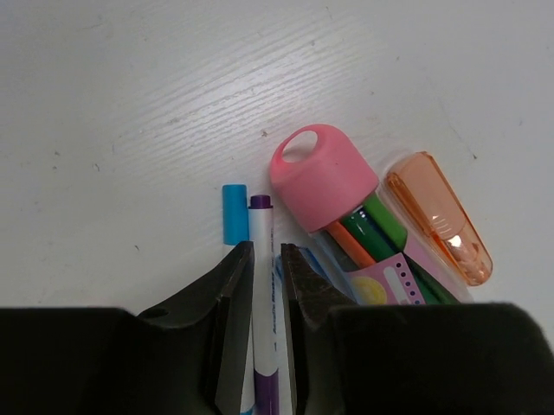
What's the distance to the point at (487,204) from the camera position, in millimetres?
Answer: 197 millimetres
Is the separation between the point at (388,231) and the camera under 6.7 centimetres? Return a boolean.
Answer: False
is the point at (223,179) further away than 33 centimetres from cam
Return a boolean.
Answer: False
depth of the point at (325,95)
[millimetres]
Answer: 179 millimetres
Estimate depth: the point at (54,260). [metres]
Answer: 0.162 metres
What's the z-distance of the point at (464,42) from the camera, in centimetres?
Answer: 19.0 centimetres
